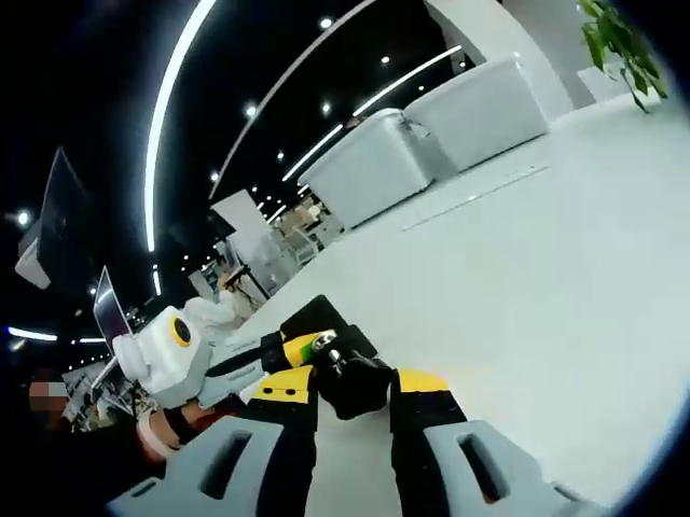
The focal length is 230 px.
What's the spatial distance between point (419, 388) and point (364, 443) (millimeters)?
My estimate is 54 mm.
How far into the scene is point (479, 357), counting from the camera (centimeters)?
10.3 cm, roughly.
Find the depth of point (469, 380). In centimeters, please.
Around 9.4 cm.
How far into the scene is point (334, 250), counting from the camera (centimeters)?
Somewhere near 69.1 cm.
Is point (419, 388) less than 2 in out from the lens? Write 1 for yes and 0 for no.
0
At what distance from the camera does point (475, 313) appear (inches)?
Maybe 5.2 in.
